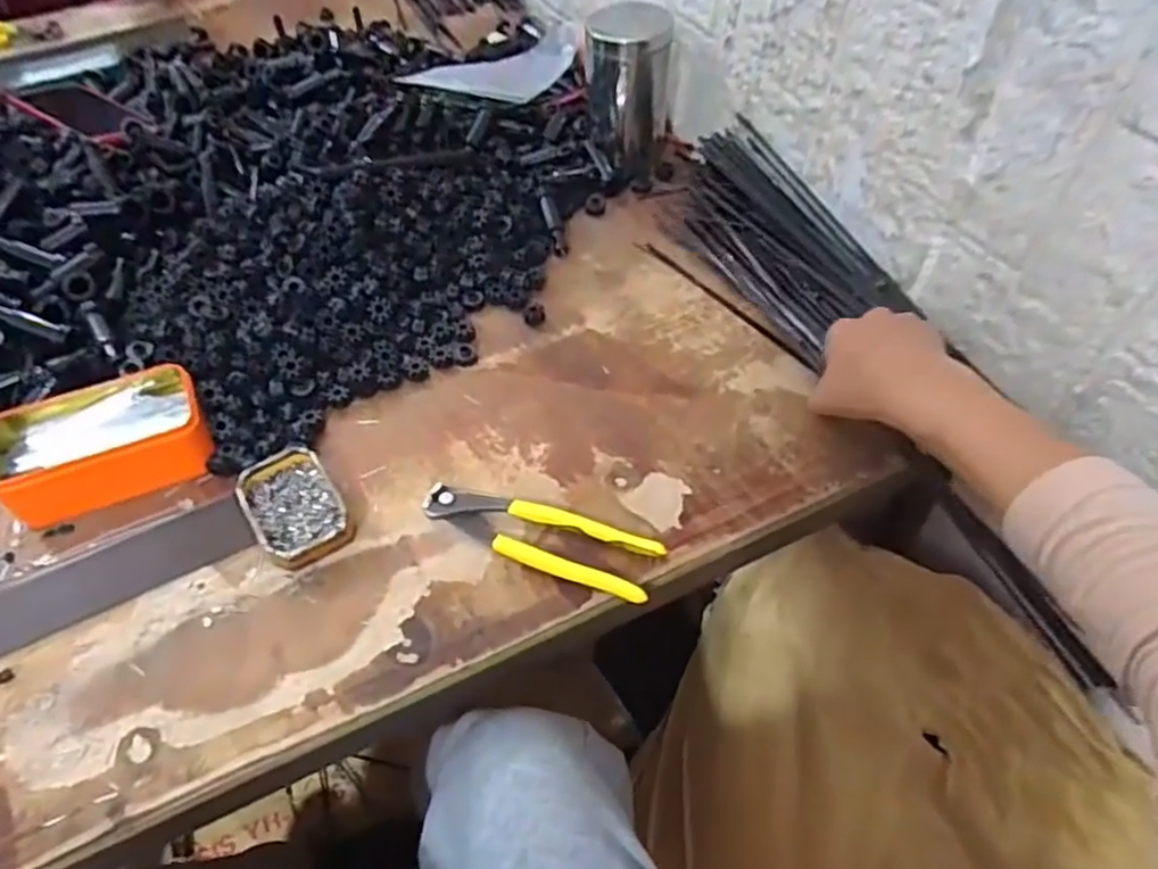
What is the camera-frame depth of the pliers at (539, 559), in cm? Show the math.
Opposite edges: (424, 513), (646, 592)
Actual span parallel to the image plane: about 16.2 cm
Apparent span = sqrt((646 - 424)^2 + (592 - 513)^2) = 236 px
Focal length: about 730 px
Distance from the camera = focal length * actual span / apparent span = 730 * 16.2 / 236 = 50.1 cm
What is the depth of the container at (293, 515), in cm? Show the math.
Opposite edges: (269, 458), (319, 559)
Actual span parallel to the image plane: about 8.0 cm
Apparent span = sqrt((319 - 269)^2 + (559 - 458)^2) = 113 px
Distance from the camera = focal length * actual span / apparent span = 730 * 8.0 / 113 = 51.7 cm
